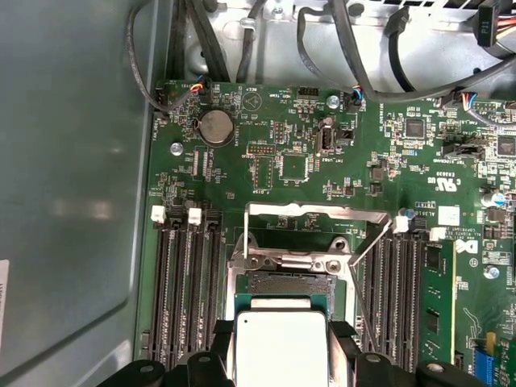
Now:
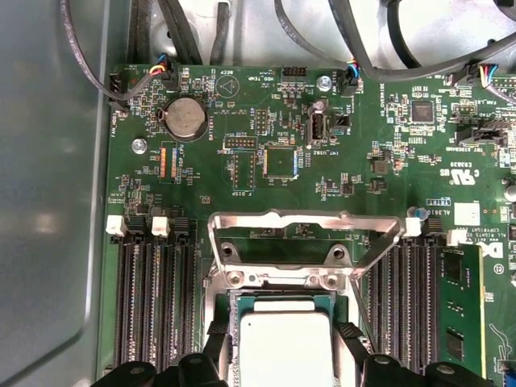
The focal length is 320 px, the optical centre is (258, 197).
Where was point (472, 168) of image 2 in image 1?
[454, 177]
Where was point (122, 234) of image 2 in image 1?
[163, 221]
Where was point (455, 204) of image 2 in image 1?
[439, 207]
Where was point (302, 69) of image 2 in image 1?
[315, 90]
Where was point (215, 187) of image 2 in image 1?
[239, 185]
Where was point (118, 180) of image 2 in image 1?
[157, 176]
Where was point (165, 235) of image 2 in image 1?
[198, 223]
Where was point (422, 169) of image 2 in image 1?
[413, 177]
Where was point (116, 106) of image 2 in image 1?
[158, 114]
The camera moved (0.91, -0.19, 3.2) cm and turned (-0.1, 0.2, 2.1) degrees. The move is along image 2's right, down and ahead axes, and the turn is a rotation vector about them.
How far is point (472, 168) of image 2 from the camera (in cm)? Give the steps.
Match in image 1: (454, 177)
Lens distortion: small
Without the rotation = (454, 177) rotated by (0.1, -0.2, -2.1) degrees = (452, 169)
Disparity in x = 452 - 472 = -20 px
Pixels from centre = 452 - 258 = 194 px
Depth = (focal length · move right - pixels from centre · move ahead) / disparity = (320 · 0.91 - 194 · 3.2) / (-20) = (291.2 - 620.8) / (-20) = -329.6 / (-20) = 16.5 cm
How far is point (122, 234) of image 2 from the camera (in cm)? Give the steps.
Match in image 1: (163, 221)
Lens distortion: small
Without the rotation = (163, 221) rotated by (0.1, -0.2, -2.1) degrees = (163, 224)
Disparity in x = 163 - 122 = 41 px
Pixels from centre = 163 - 258 = -95 px
Depth = (focal length · move right - pixels from centre · move ahead) / disparity = (320 · 0.91 - (-95) · 3.2) / 41 = (291.2 - (-304)) / 41 = 595.2 / 41 = 14.5 cm
